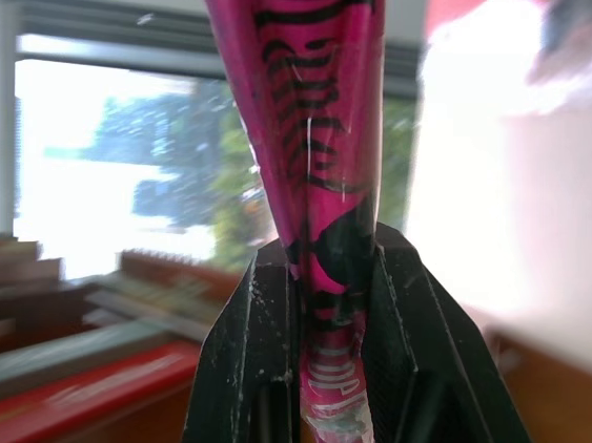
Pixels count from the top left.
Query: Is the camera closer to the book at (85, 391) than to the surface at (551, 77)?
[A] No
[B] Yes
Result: B
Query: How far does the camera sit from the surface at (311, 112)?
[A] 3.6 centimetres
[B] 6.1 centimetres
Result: B
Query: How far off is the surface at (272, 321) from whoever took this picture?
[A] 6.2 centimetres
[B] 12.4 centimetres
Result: A
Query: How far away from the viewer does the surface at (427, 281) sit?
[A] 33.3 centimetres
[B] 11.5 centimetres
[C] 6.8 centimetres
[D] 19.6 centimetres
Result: C
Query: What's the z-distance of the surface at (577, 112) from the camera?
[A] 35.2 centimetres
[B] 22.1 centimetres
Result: A
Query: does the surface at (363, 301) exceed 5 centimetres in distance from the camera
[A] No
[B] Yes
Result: B
